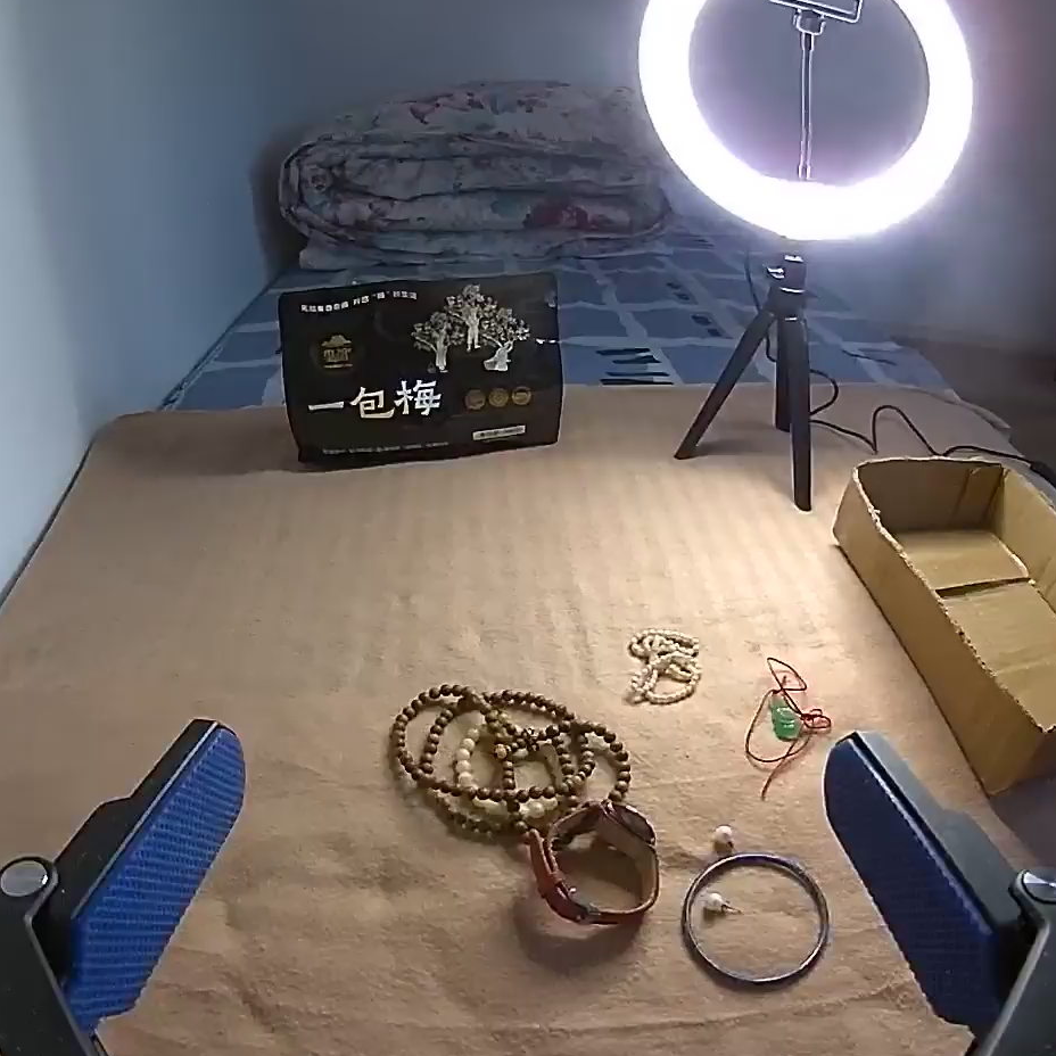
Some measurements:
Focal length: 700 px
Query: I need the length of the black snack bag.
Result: 235 mm.
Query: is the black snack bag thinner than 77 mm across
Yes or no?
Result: No.
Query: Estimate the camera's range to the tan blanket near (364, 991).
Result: 250 mm.
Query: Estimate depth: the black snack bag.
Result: 566 mm.
